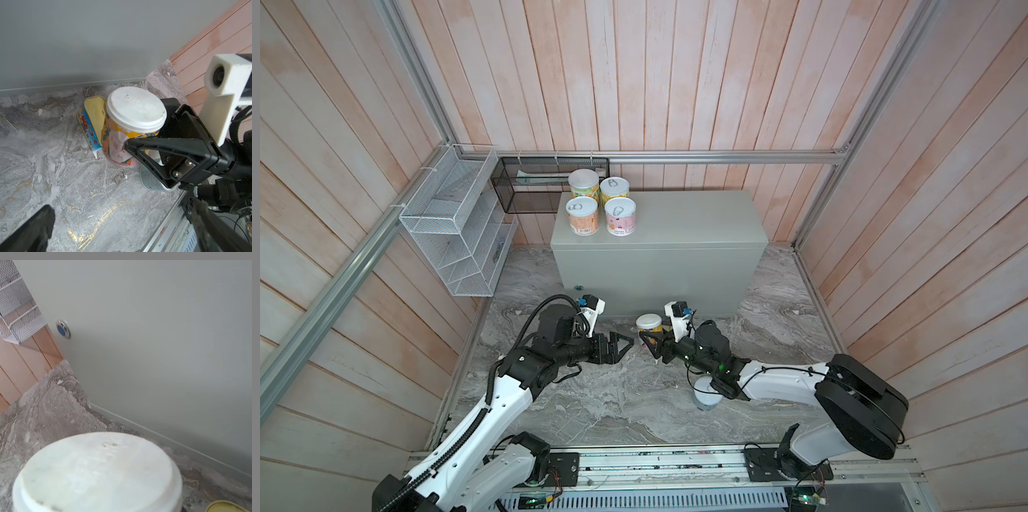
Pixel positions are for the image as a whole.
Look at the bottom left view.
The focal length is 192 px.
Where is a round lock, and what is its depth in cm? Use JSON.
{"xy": [63, 328], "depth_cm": 26.1}
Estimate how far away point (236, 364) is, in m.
0.13
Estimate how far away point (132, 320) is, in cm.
17.2
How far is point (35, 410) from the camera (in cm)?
49.2
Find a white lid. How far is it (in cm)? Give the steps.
Location: (99, 489)
Endpoints: (13, 501), (181, 493)
Apparent size = √((181 - 13)² + (501 - 493)²) = 168 px
Physical size ≈ 5.4 cm
Distance from the camera = focal length × physical size / apparent size = 192 × 5.4 / 168 = 6.2 cm
